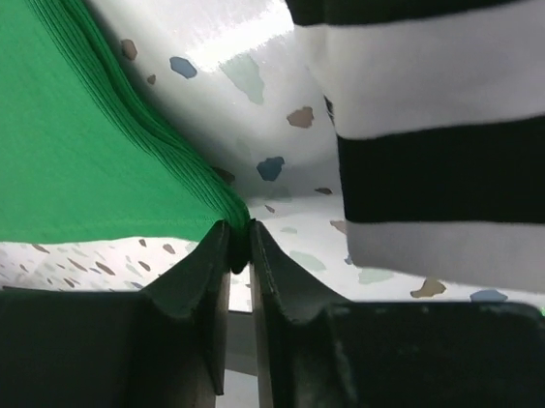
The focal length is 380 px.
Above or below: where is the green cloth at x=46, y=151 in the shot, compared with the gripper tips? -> Above
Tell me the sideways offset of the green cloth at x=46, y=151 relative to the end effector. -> Left: 9.7 centimetres
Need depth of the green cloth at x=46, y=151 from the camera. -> 19.0 centimetres
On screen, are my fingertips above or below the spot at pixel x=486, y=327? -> Above
